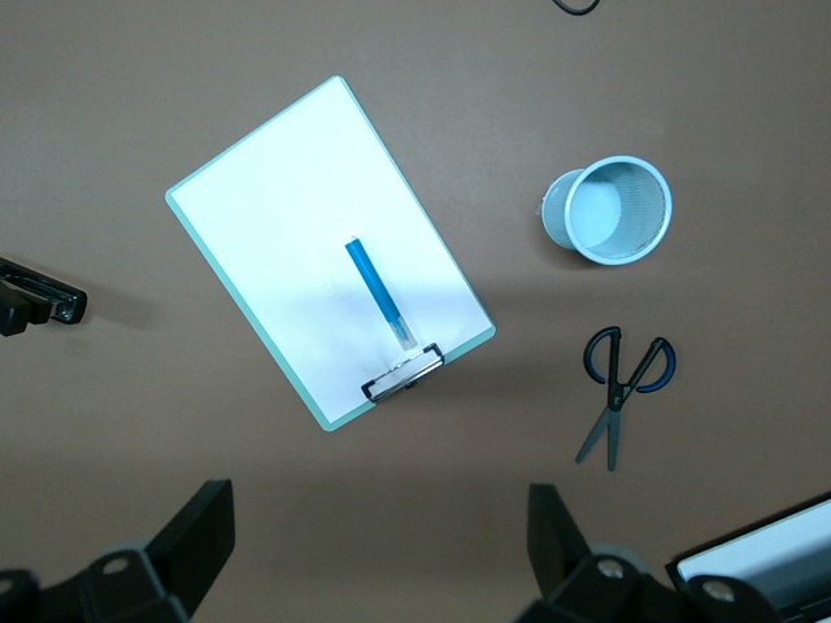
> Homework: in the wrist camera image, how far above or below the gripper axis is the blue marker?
Up: 6.1cm
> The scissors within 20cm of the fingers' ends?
No
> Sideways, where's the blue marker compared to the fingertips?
Left: 3.8cm
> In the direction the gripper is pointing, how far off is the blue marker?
36.3cm
